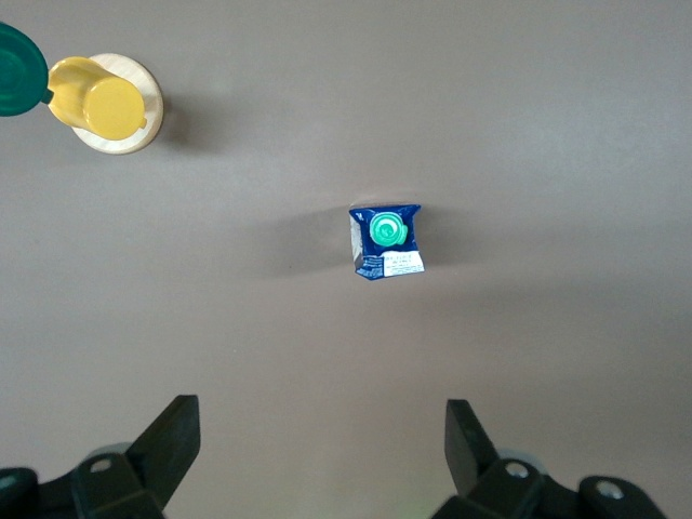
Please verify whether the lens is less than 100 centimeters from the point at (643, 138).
Yes.
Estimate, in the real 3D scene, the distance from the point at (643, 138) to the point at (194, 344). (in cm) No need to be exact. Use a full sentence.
Taking depth into account, the point at (643, 138) and the point at (194, 344) are 71 centimeters apart.
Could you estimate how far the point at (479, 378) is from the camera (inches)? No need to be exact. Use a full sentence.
Relative to the camera, the point at (479, 378) sits at a depth of 25 inches.
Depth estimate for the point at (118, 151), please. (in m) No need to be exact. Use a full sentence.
In this image, the depth of the point at (118, 151) is roughly 0.57 meters.
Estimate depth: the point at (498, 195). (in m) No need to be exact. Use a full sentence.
The camera sees the point at (498, 195) at a depth of 0.59 meters.
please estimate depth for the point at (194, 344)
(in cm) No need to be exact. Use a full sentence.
The estimated depth of the point at (194, 344) from the camera is 64 centimeters.
